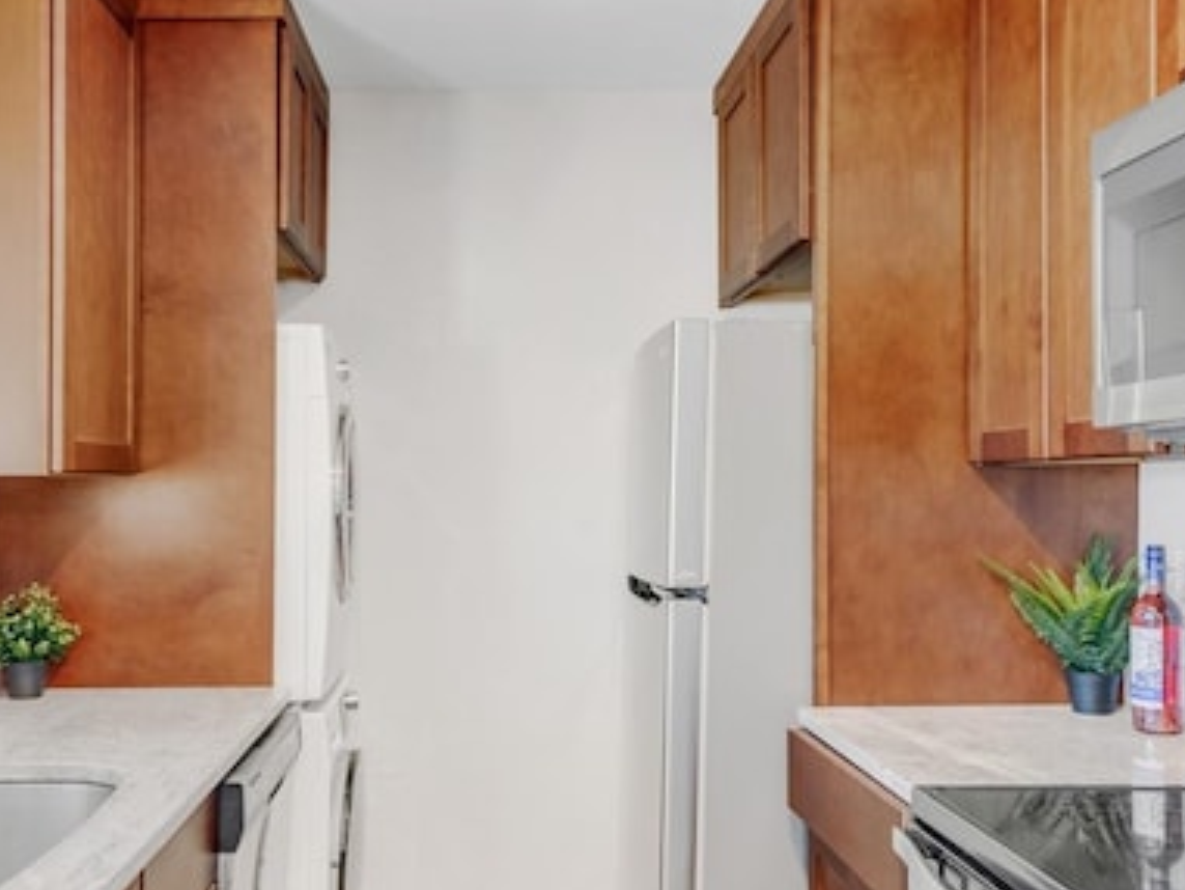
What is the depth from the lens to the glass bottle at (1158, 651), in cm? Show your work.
Opposite edges: (1154, 544), (1154, 735)
Real span across the view ≈ 32.2 cm
Apparent span = 735 - 544 = 191 px
Focal length ≈ 1160 px
Depth = focal length × real span / apparent span = 1160 × 32.2 / 191 = 195.6 cm
